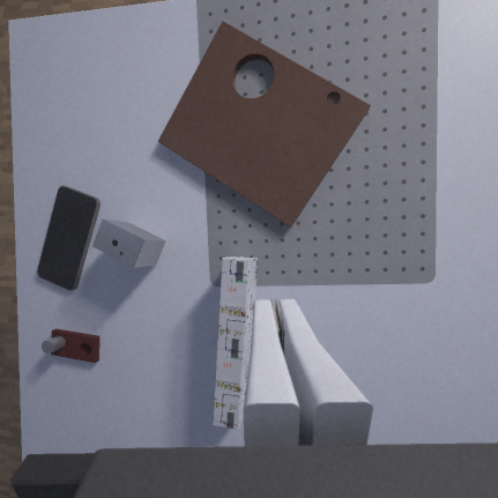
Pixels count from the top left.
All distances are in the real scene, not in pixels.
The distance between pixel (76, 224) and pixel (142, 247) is 5.6 inches.
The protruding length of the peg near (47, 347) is 1.0 inches.
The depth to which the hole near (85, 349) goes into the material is 0.3 inches.
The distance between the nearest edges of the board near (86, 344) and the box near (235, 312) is 7.8 inches.
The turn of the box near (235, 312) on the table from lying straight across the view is 86°.
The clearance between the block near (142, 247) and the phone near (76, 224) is 1.8 inches.
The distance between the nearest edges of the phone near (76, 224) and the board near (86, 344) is 2.5 inches.
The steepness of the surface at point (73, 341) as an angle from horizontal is 1°.
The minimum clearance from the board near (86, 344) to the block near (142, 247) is 5.4 inches.
